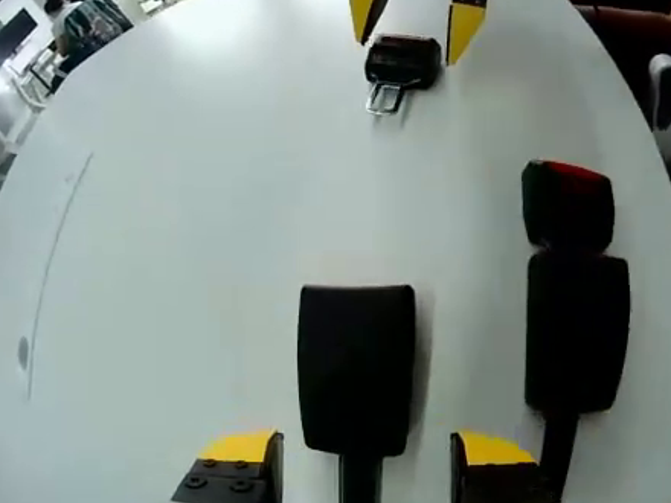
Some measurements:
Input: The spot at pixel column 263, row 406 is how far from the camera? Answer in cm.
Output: about 15.4 centimeters
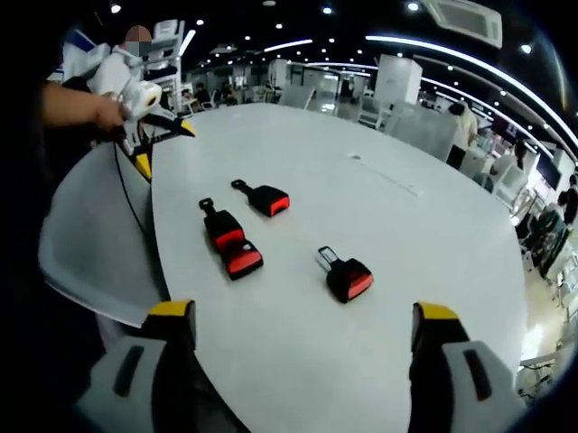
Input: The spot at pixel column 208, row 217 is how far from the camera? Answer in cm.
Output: about 28.8 centimeters
